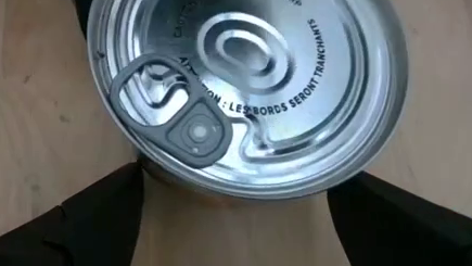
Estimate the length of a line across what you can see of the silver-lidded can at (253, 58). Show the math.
True size ≈ 8.1 cm
Opposite edges: (90, 58), (407, 58)
Size in the image = 407 - 90 = 317 px
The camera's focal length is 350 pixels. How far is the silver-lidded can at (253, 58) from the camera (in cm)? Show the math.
Distance from the camera = focal length × true size / size in the image = 350 × 8.1 / 317 = 8.9 cm
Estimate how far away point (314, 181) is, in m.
0.083
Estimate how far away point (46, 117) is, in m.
0.126
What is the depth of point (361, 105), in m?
0.089
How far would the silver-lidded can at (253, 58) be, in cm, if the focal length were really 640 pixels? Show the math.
Distance from the camera = focal length × true size / size in the image = 640 × 8.1 / 317 = 16.4 cm
